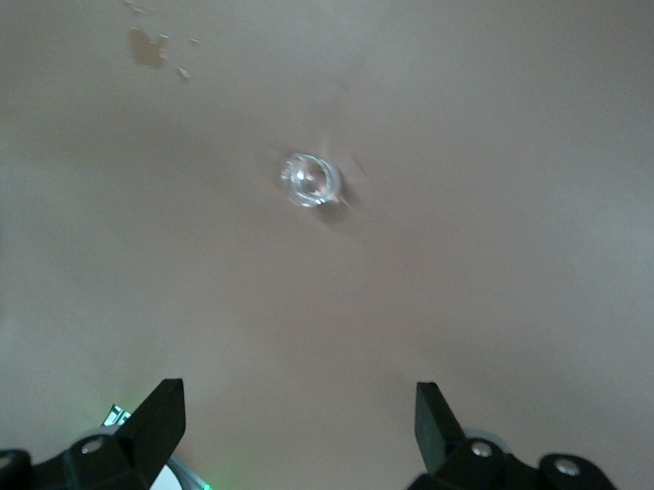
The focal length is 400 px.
- Camera distance of the spot at (99, 238)? Reply in plain English.
- It's 53.1cm away.
- Looking at this photo, what's the depth of the spot at (325, 462)? Reply in plain English.
- 50.0cm, roughly.
- Looking at this photo, is the spot at (515, 265) farther from the camera than the spot at (136, 405)? Reply YES or NO.
- NO
- Estimate the camera's range to the spot at (295, 33). Reply in plain English.
- The camera is 41.4cm from the spot at (295, 33).
